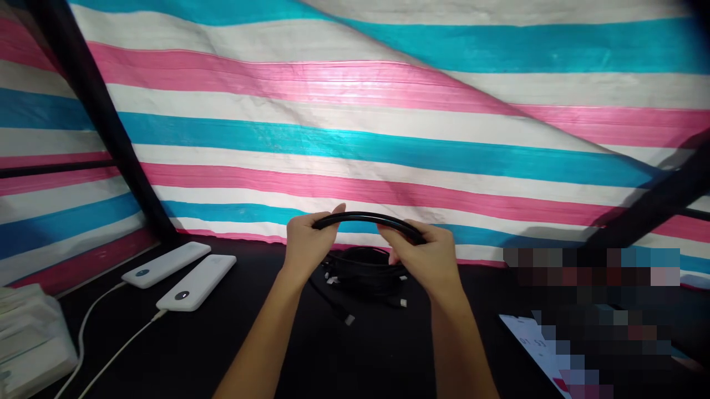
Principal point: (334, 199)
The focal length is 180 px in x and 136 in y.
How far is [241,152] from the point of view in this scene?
1.257 feet

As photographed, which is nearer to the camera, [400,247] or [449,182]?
[400,247]

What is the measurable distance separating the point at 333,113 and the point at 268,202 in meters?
0.313

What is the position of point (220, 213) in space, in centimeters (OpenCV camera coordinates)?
(-32.2, 5.3, 49.5)

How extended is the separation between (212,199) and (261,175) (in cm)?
17.7

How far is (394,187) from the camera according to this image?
40.8cm

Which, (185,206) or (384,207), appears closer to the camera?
(384,207)

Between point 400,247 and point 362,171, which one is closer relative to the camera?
point 400,247

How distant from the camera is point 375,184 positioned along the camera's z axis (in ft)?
1.316

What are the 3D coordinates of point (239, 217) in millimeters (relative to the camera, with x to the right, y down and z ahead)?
(-270, 71, 500)

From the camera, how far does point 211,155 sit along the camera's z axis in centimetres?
39.1

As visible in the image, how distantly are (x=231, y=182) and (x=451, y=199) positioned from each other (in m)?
0.530

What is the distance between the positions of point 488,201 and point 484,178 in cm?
7.4

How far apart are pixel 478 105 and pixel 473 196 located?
246 mm

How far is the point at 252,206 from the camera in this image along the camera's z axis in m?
0.478

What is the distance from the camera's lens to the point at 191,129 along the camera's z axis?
0.363 m

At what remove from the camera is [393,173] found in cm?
41.2

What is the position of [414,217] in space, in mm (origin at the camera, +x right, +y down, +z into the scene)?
(201, 60, 443)

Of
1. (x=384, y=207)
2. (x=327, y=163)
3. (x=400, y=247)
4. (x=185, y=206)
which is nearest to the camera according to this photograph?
(x=400, y=247)

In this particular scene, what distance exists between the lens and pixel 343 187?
1.352 feet

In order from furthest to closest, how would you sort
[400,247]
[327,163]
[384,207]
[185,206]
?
1. [185,206]
2. [384,207]
3. [327,163]
4. [400,247]

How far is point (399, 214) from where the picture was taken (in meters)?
0.436

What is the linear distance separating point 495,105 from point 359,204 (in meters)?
0.328
